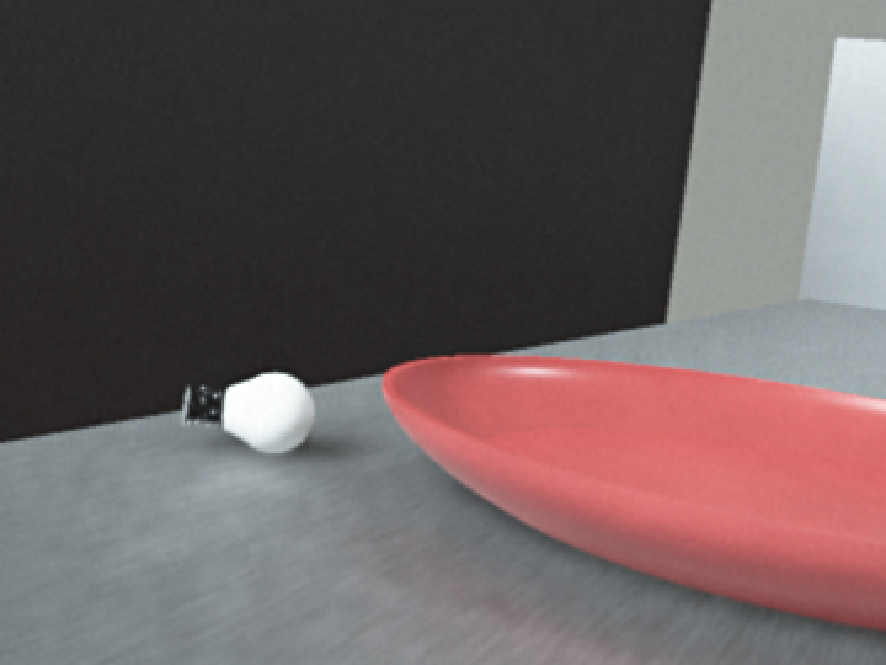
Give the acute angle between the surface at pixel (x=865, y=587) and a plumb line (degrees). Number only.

49

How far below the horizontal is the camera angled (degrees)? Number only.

6

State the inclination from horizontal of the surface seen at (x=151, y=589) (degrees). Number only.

0

